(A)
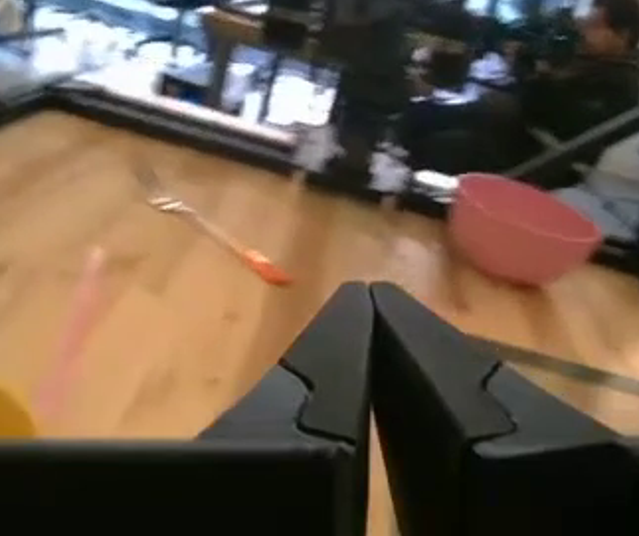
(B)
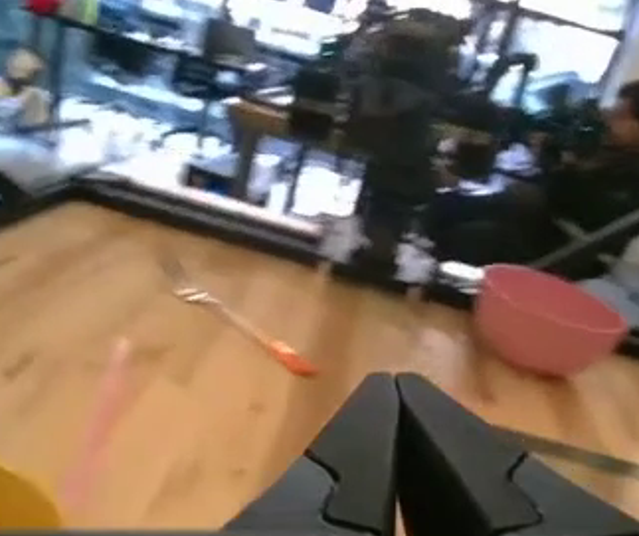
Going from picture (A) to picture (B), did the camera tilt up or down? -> up
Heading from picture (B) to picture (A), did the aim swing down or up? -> down
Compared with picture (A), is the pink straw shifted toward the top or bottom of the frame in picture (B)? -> bottom
